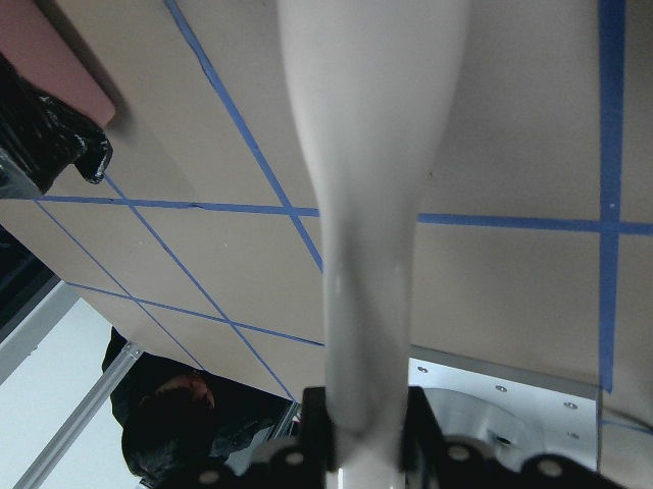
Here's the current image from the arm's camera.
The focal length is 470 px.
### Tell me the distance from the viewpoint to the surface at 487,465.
approximately 10.9 cm

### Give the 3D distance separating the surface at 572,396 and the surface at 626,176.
approximately 23.4 cm

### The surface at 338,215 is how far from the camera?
approximately 12.0 cm

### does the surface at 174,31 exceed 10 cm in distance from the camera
yes

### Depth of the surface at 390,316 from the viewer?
approximately 12.2 cm

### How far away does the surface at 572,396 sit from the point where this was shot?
approximately 40.1 cm

